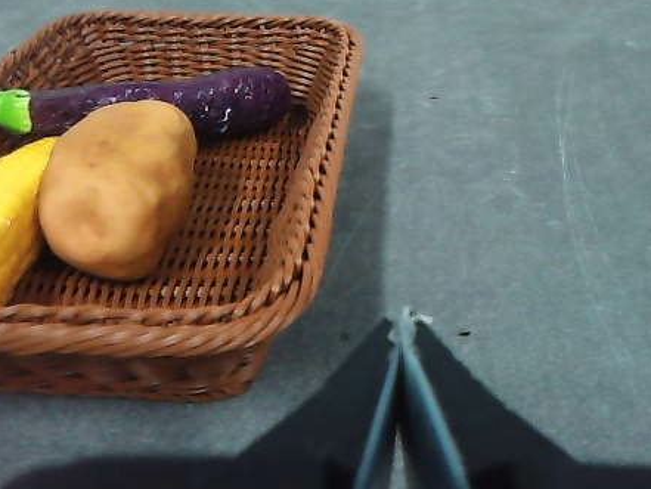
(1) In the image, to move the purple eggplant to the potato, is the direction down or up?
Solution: down
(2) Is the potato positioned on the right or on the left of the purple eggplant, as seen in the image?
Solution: left
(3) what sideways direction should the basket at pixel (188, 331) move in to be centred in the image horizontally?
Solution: right
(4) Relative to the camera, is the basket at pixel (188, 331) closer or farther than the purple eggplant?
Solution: closer
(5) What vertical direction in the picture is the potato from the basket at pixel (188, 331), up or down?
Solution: up
